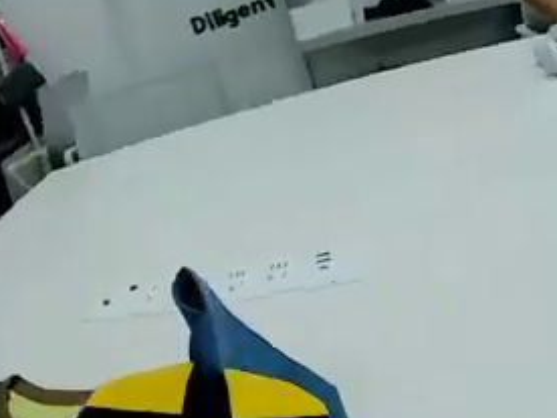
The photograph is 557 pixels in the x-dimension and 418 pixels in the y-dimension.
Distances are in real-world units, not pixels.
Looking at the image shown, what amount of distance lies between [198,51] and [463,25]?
1589 mm

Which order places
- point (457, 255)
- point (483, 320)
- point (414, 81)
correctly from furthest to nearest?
1. point (414, 81)
2. point (457, 255)
3. point (483, 320)

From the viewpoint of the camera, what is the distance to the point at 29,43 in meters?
2.145

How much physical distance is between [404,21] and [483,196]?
1599 mm

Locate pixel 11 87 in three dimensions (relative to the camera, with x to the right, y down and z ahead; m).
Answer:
(-1.578, -0.716, 2.112)

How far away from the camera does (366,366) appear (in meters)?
0.272

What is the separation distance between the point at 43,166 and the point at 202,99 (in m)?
1.630

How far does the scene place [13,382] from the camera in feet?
1.067

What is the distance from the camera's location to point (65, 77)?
2053mm

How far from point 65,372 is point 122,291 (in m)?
0.121

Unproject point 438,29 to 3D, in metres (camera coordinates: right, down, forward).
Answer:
(0.932, -0.963, 2.121)

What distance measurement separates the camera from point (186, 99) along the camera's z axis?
104.9cm

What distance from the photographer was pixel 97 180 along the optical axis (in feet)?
2.691

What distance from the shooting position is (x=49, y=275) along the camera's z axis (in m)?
0.512

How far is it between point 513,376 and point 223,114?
94.8cm

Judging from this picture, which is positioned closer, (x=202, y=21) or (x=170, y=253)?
(x=170, y=253)

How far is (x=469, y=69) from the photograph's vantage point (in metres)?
0.733

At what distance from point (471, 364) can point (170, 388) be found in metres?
0.222

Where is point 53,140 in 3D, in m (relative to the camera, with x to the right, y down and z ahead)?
(-1.300, -0.391, 2.216)

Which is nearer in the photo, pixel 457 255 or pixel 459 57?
pixel 457 255

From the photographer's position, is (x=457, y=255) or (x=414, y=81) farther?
(x=414, y=81)

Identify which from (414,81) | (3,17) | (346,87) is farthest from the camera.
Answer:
(3,17)

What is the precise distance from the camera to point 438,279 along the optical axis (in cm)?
32.1
